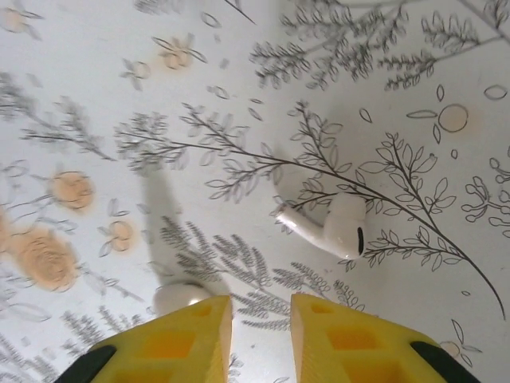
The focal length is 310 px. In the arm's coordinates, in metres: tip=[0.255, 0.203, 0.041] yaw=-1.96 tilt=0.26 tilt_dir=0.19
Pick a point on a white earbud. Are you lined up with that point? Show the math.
White earbud: pixel (340, 235)
Where the gripper would land: (271, 264)
Offset right in the picture ≈ 0.025 m
Offset up in the picture ≈ 0.017 m
Picture right, in the arm's axes = (cos(yaw), sin(yaw)) = (cos(-1.96), sin(-1.96)) = (-0.379, -0.925)
Picture up, in the arm's axes = (-sin(yaw), cos(yaw)) = (0.925, -0.379)
Move = offset right * picture right + offset up * picture up = 0.025 * (-0.379, -0.925) + 0.017 * (0.925, -0.379) = (0.006, -0.030) m
New position = tip + move = (0.255, 0.203) + (0.006, -0.030) = (0.261, 0.173) m
Length of the move = sqrt(0.006^2 + (-0.030)^2) = 0.031 m
Lined up (within 0.02 m)? 0.031 >= 0.02, so no
